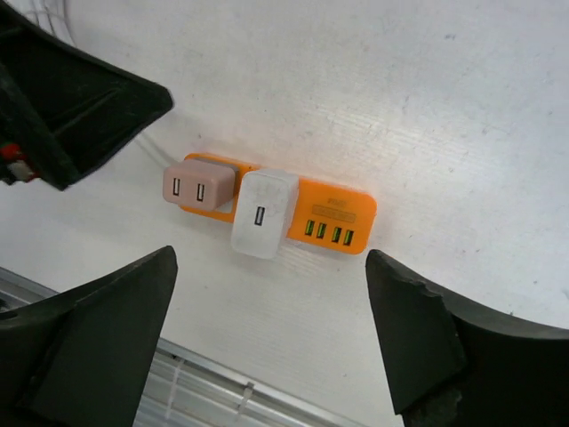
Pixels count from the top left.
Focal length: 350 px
Relative to the camera, is point column 273, row 327 nearer than point column 476, row 51? nope
I'm trying to figure out if point column 260, row 20 or point column 222, row 293 is closer to the camera. Which? point column 260, row 20
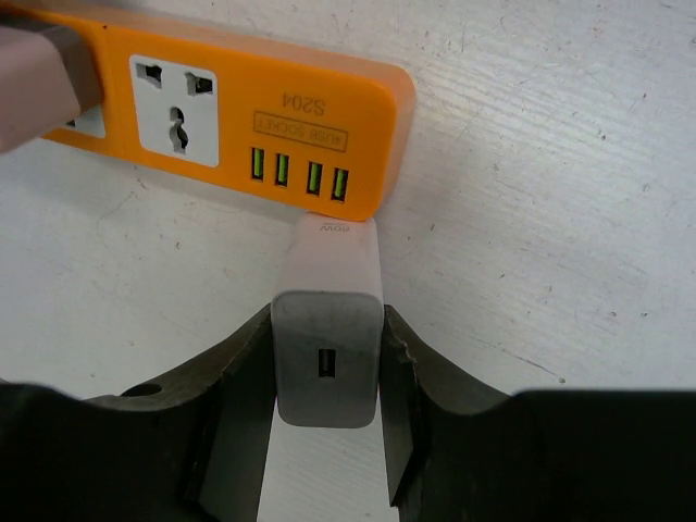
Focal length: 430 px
I'm trying to figure out if point column 662, row 65 or point column 115, row 382 is closer to the camera. Which? point column 662, row 65
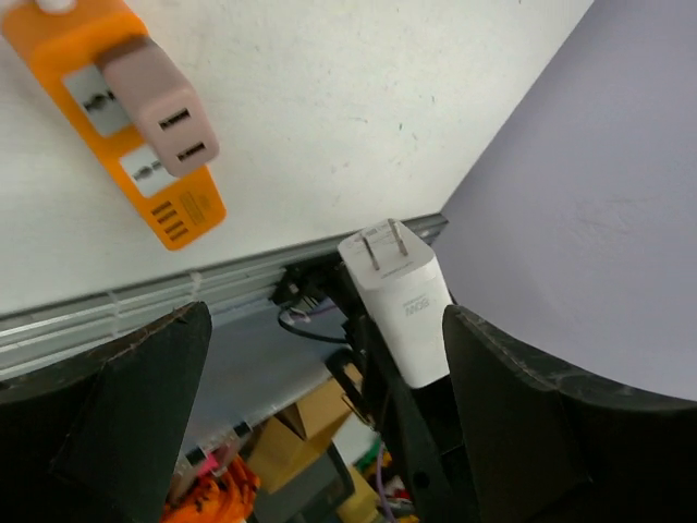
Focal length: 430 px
I'm trying to figure out if point column 193, row 429 or point column 132, row 274 is closer to the camera. Which? point column 132, row 274
